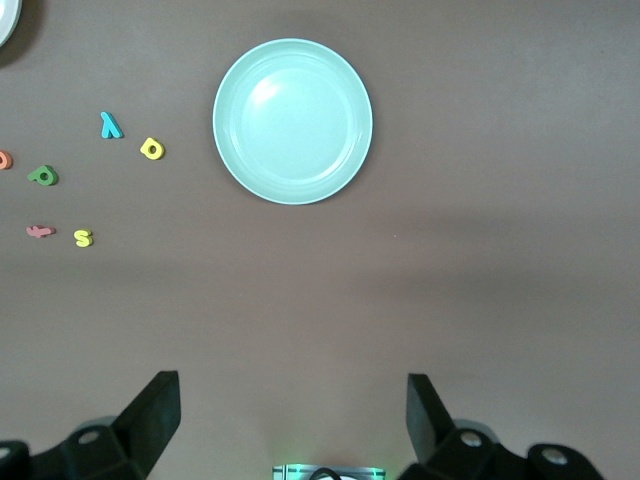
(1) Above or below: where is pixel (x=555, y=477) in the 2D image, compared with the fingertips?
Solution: Below
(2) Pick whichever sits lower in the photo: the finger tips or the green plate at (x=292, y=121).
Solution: The finger tips
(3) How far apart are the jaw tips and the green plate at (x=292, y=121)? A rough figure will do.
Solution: About 399mm
